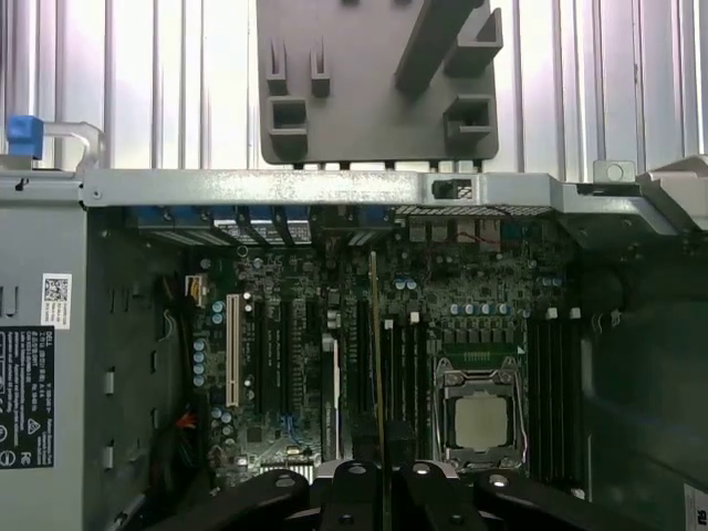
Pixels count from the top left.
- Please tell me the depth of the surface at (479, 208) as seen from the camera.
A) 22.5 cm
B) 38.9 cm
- A)
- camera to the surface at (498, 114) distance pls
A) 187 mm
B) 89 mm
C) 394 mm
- C)
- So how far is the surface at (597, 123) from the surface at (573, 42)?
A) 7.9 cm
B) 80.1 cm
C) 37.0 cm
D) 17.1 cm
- A)
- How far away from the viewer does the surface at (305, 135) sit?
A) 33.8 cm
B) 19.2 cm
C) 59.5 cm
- A)
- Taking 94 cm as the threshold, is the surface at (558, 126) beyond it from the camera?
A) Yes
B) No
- B)
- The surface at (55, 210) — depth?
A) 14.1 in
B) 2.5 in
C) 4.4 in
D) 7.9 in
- D)
